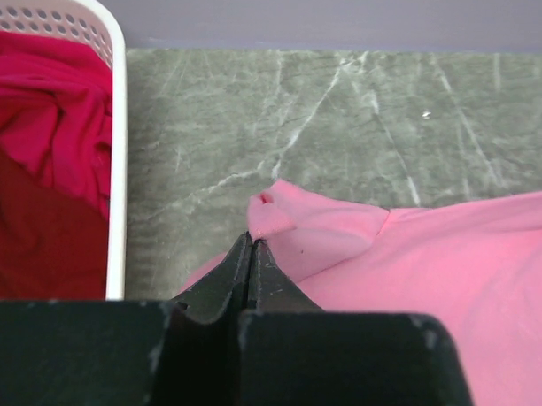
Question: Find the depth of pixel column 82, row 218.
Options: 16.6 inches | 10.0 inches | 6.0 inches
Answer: 10.0 inches

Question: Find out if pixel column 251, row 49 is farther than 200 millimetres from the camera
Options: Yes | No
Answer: Yes

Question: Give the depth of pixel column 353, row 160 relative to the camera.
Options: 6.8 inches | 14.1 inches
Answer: 14.1 inches

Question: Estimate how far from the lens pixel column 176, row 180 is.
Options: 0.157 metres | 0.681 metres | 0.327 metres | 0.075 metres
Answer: 0.327 metres

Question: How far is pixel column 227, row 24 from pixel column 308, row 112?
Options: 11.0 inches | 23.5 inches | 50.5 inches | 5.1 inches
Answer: 5.1 inches

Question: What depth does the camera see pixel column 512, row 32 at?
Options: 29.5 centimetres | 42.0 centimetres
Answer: 42.0 centimetres

